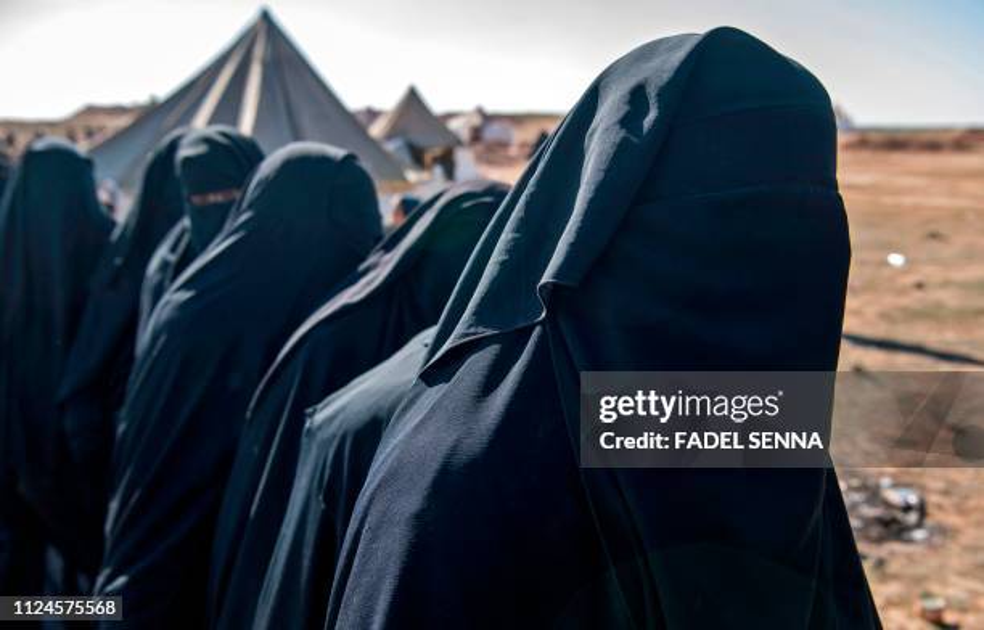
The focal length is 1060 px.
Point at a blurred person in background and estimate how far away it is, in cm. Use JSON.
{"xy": [113, 339], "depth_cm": 271.5}
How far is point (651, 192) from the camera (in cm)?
160.6
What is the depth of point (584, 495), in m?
1.576
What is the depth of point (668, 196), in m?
1.599
